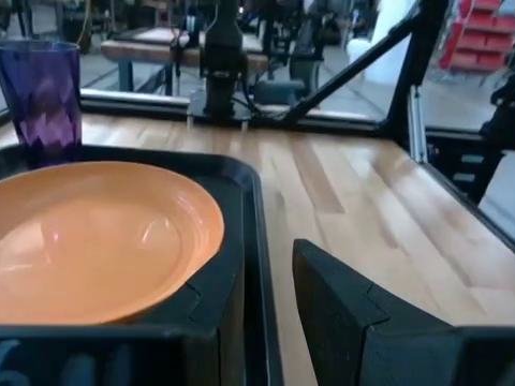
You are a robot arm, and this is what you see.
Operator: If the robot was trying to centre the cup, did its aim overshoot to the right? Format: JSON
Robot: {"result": "yes"}
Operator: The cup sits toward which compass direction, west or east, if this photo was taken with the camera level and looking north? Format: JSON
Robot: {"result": "west"}
